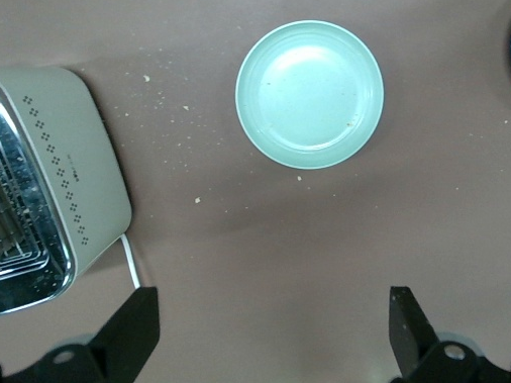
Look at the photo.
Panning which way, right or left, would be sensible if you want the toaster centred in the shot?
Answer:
Left.
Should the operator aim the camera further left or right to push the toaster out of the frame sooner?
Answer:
Right.
